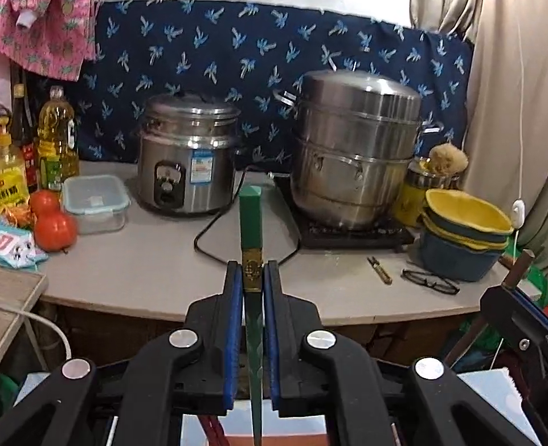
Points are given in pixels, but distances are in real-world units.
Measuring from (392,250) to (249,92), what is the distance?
57.9cm

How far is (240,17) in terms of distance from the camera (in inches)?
32.85

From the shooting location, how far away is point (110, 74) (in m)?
0.871

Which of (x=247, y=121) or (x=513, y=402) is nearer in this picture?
(x=513, y=402)

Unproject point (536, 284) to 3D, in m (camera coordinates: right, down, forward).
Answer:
(0.820, 0.221, 0.862)

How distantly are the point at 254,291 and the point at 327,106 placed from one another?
23.89 inches

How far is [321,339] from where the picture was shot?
0.080 metres

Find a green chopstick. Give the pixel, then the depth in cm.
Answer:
(252, 242), 11.0 cm

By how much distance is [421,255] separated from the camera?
75.5 cm

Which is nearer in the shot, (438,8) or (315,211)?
(315,211)

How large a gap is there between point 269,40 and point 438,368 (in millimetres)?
968

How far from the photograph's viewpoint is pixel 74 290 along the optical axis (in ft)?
1.686

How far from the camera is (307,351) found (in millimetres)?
77

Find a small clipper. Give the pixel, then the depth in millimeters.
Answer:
(379, 268), 714 millimeters

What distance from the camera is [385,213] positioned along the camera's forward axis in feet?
2.573

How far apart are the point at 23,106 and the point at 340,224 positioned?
2.707 feet

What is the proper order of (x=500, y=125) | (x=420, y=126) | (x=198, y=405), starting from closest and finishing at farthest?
(x=198, y=405) → (x=420, y=126) → (x=500, y=125)

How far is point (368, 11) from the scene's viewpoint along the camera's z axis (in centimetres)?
97.1

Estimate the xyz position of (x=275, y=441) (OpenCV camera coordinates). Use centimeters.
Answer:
(0.4, 18.5, 25.6)
